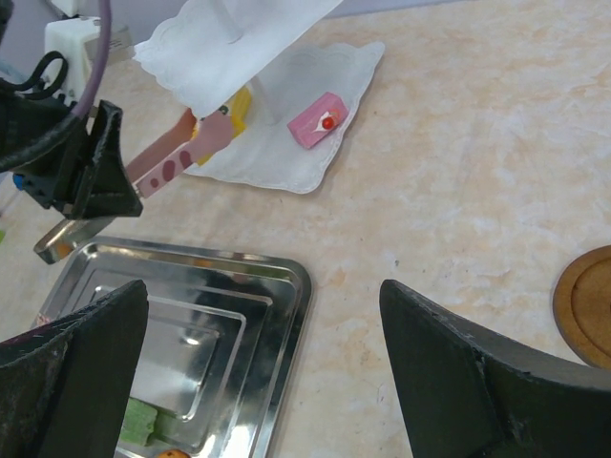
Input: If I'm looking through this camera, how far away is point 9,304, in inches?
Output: approx. 21.0 in
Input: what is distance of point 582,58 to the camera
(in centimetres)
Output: approx. 45.8 cm
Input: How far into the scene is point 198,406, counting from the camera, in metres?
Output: approx. 0.378 m
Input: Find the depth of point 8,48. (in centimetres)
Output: approx. 75.3 cm
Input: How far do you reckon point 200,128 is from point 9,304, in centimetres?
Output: approx. 39.6 cm
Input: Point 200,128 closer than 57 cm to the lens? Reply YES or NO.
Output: YES
